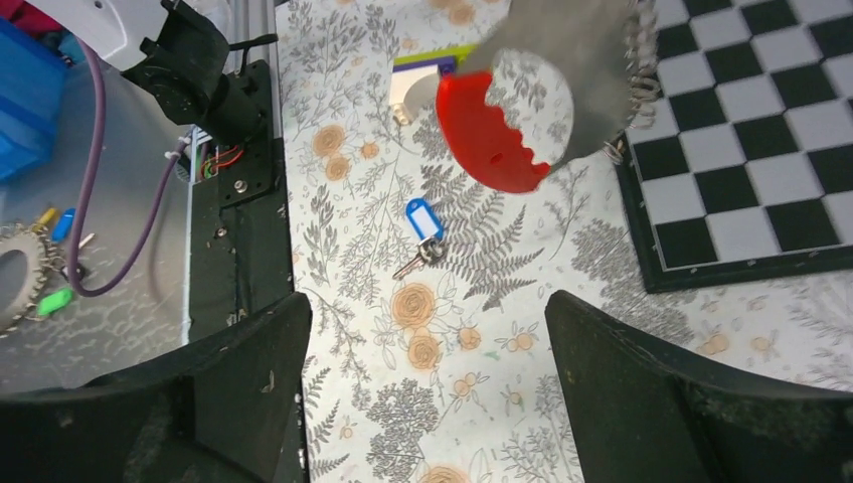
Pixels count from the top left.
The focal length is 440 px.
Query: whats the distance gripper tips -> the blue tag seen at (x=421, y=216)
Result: 0.253 metres
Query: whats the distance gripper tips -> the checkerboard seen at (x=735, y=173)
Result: 0.285 metres
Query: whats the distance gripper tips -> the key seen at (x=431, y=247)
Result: 0.240 metres
